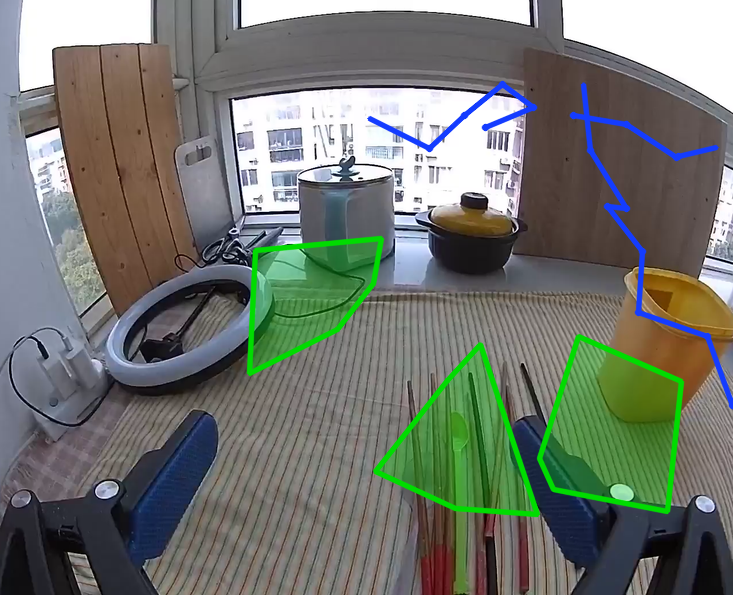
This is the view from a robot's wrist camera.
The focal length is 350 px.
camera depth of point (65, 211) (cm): 35.1
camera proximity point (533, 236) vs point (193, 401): point (193, 401)
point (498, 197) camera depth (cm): 70.1
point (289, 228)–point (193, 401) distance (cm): 49.6
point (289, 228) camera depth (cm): 75.4
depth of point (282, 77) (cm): 54.9
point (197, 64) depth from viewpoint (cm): 52.1
